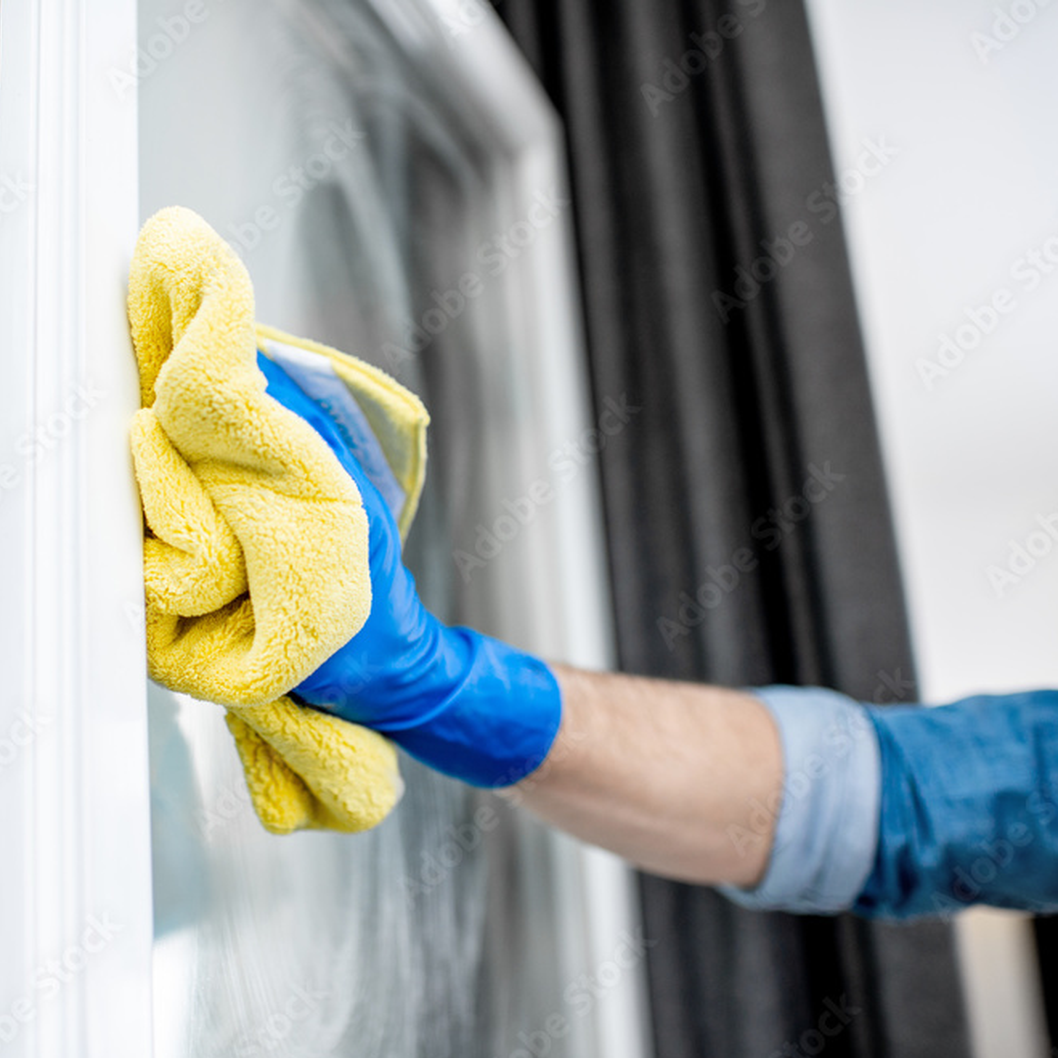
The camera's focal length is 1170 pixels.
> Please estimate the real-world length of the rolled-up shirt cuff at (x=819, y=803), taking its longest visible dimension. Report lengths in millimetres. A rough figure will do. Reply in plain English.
The estimate for the length of the rolled-up shirt cuff at (x=819, y=803) is 124 mm.
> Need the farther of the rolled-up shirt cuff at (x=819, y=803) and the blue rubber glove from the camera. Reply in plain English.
Between the rolled-up shirt cuff at (x=819, y=803) and the blue rubber glove, the one lying at greater depth is the rolled-up shirt cuff.
